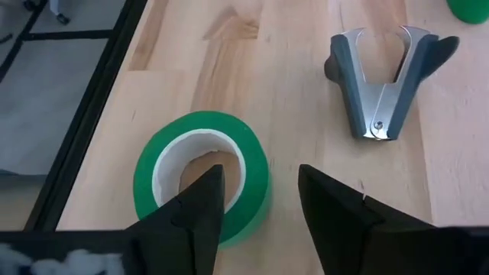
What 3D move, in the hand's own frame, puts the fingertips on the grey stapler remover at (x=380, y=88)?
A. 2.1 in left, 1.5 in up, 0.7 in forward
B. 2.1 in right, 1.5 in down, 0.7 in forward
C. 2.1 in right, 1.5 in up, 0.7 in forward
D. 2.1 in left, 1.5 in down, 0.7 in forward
C
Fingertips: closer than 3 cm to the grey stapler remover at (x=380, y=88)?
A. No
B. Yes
A
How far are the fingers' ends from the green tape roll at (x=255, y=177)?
0.5 in
